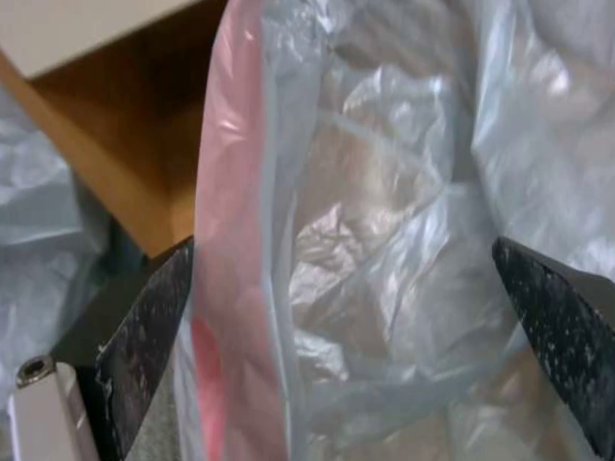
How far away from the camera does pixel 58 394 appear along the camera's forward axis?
0.221 feet

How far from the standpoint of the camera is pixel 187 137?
0.468 m

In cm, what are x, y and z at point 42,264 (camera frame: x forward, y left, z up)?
(37.4, 27.7, -2.6)

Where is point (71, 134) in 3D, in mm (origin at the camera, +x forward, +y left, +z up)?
(256, 168, 51)

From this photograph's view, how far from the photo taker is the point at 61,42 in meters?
0.213

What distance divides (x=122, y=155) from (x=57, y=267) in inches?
5.26

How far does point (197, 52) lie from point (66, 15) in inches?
13.63

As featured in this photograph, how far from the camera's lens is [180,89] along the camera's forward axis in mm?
505

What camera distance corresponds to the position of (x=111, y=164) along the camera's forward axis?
300mm

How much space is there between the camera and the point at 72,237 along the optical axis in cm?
29.0

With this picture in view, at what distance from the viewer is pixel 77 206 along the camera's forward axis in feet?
0.915

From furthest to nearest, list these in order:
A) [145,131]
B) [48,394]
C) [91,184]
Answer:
[145,131] → [91,184] → [48,394]

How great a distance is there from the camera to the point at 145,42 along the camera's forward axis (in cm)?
50.8

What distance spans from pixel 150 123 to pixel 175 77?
0.377 feet

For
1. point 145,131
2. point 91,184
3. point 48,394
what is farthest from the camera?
point 145,131

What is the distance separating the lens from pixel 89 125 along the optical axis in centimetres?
28.1

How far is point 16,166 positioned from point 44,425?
27.8cm

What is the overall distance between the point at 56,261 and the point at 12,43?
8.68 inches

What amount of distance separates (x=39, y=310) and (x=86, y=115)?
195 millimetres

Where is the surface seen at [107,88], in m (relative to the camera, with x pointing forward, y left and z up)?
(0.334, 0.185, 0.099)

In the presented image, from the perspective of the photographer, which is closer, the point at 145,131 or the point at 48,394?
the point at 48,394

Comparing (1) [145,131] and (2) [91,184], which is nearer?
(2) [91,184]
